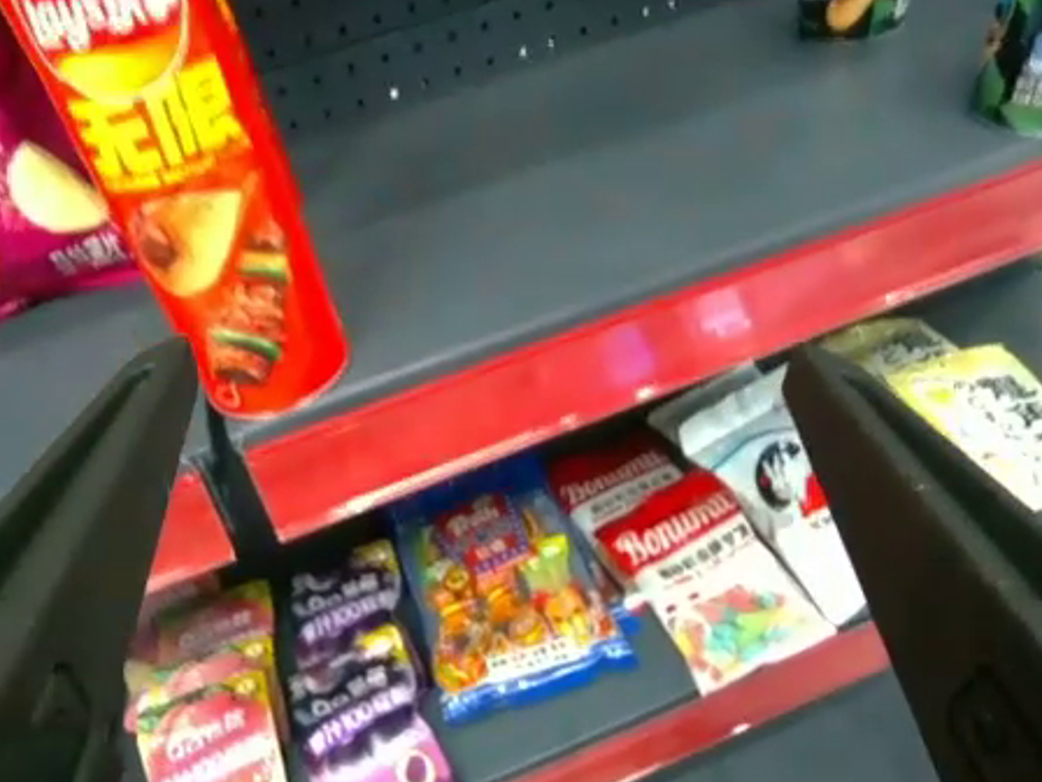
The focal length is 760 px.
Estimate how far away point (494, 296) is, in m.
0.338
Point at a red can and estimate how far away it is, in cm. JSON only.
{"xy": [126, 31], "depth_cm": 21.9}
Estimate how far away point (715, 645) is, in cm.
61.8
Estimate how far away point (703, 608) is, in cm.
63.0
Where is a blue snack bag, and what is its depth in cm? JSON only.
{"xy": [524, 634], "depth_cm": 63.1}
